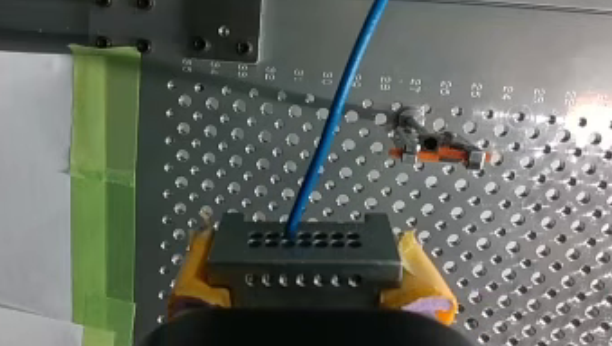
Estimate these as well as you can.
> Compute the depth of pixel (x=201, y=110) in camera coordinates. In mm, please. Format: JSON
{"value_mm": 388}
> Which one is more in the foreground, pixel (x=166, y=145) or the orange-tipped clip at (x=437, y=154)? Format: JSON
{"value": "orange-tipped clip at (x=437, y=154)"}
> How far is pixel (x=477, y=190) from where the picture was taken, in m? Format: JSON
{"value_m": 0.378}
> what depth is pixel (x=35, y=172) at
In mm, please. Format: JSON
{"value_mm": 411}
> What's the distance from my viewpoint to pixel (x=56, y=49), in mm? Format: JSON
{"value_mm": 394}
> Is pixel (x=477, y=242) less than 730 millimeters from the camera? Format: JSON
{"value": true}
